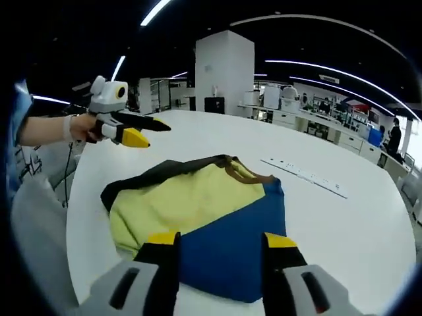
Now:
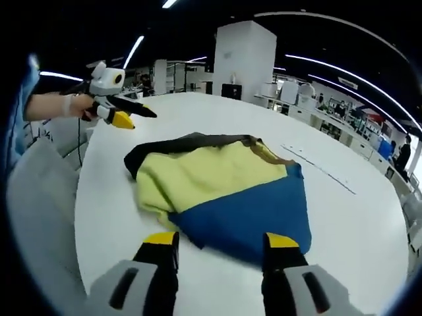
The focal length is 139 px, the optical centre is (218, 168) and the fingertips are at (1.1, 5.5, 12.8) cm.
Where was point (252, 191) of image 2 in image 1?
[226, 220]
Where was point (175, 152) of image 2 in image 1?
[145, 186]
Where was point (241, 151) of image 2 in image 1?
[214, 174]
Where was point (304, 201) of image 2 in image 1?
[284, 221]
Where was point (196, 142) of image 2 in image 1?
[165, 173]
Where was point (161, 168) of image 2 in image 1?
[130, 207]
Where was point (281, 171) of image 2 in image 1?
[258, 191]
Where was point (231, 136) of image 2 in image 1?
[203, 160]
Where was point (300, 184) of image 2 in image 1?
[280, 202]
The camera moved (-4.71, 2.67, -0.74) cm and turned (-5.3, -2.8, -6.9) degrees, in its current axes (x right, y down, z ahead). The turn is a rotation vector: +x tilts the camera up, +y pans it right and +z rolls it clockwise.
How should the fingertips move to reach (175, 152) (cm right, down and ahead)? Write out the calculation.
Match in image 1: (145, 186)
Lens distortion: too large to triangulate
Estimated depth ≈ 26.4 cm
Right of the camera ≈ -8.4 cm
Down from the camera ≈ -3.2 cm
Offset = (right, down, depth) - fingertips = (-8.4, -3.2, 26.4) - (1.1, 5.5, 12.8) = (-9.5, -8.7, 13.6) cm
Between the fingers? no
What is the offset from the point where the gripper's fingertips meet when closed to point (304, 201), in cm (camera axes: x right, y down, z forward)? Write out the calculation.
Match in image 1: (284, 221)
Lens distortion: too large to triangulate
Estimated depth ≈ 20.7 cm
Right of the camera ≈ 15.3 cm
Down from the camera ≈ 5.8 cm
Offset = (right, down, depth) - fingertips = (15.3, 5.8, 20.7) - (1.1, 5.5, 12.8) = (14.2, 0.3, 7.9) cm
Between the fingers? no
